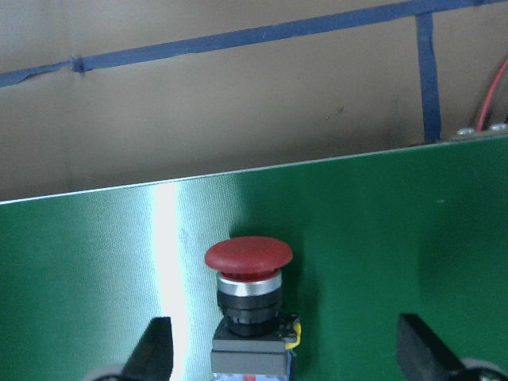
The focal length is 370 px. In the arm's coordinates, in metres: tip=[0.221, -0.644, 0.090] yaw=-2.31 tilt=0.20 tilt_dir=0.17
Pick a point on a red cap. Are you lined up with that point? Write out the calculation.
Red cap: pixel (244, 258)
Going straight down, the gripper lands at: (284, 316)
Gap right in the image ~ -0.016 m
Gap up in the image ~ 0.028 m
Image right, in the arm's axes = (cos(yaw), sin(yaw)) = (cos(-2.31), sin(-2.31)) = (-0.674, -0.739)
Image up, in the arm's axes = (-sin(yaw), cos(yaw)) = (0.739, -0.674)
Move = gap right * image right + gap up * image up = -0.016 * (-0.674, -0.739) + 0.028 * (0.739, -0.674) = (0.031, -0.007) m
Goal = tip + move = (0.221, -0.644) + (0.031, -0.007) = (0.252, -0.651) m
Length of the move = sqrt(0.031**2 + (-0.007)**2) = 0.032 m
Lined up (within 0.02 m)? 0.032 >= 0.02, so no
